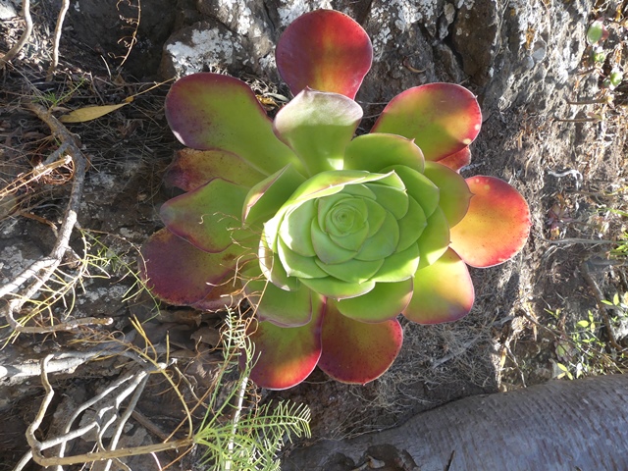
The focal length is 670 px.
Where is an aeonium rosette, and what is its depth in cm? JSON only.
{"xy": [328, 207], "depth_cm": 59.2}
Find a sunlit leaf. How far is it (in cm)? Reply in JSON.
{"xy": [324, 53], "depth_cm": 58.9}
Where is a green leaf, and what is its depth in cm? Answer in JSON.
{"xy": [226, 121], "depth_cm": 59.8}
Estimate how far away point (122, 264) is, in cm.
64.1
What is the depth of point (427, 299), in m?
0.612
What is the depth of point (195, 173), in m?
0.608
